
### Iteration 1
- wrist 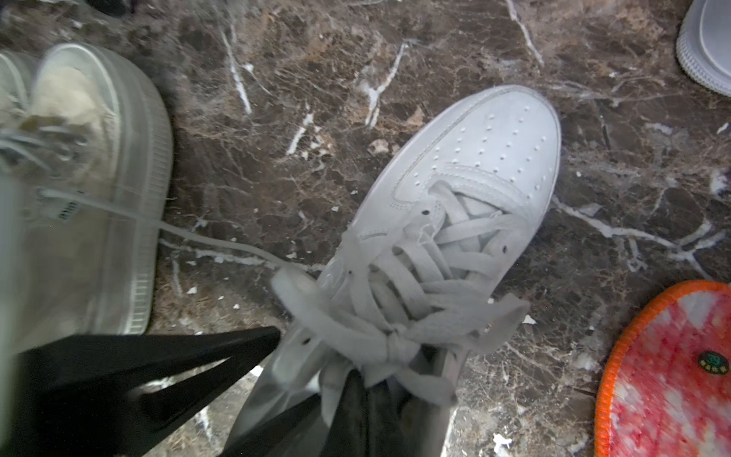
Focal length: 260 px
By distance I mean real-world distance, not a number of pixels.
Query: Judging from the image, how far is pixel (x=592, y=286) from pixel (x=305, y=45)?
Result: ~28.6 cm
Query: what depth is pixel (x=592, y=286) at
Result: 17.5 cm or so.

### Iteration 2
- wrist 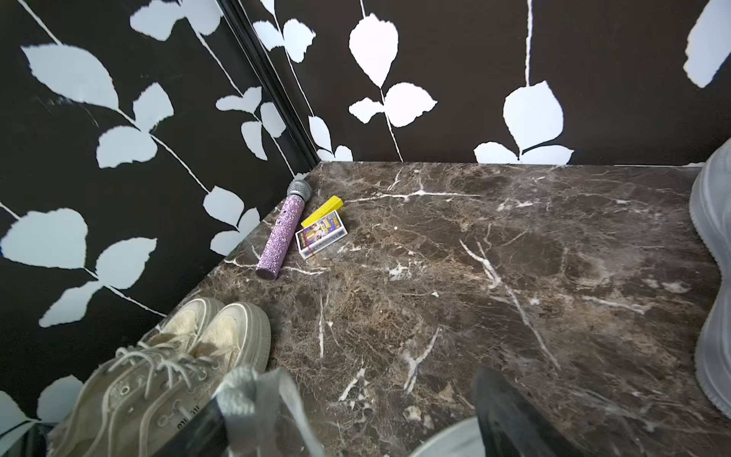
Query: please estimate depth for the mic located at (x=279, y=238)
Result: Estimated at 46.9 cm.
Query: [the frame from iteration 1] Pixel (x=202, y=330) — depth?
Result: 22.2 cm, roughly.
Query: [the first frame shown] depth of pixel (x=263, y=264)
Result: Roughly 21.7 cm.
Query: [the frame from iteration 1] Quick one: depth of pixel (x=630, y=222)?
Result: Roughly 17.4 cm.
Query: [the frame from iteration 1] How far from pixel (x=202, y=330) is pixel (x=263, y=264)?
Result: It comes to 7.7 cm.
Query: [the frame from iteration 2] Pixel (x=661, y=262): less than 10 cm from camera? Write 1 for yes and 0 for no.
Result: 0
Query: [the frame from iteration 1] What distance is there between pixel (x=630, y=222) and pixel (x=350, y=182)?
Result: About 19.8 cm apart.
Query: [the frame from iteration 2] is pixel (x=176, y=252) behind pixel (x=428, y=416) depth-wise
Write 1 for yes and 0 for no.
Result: 1
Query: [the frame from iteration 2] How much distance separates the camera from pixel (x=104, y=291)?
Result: That's 47.5 cm.
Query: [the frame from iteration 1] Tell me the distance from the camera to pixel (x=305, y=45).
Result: Depth: 22.8 cm.
